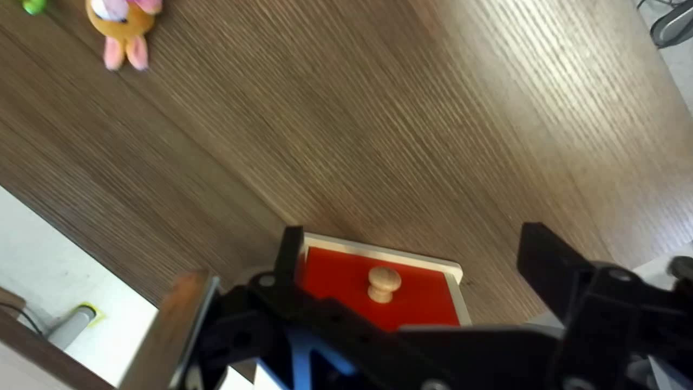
The estimated distance from the wooden knob at column 383, row 277 to the plush toy at column 121, row 18 is 25.2 centimetres.
The z-distance from the camera to the plush toy at column 121, row 18 is 26.6 centimetres.
To fit around the wooden knob, the fingers should spread 2.1 centimetres.
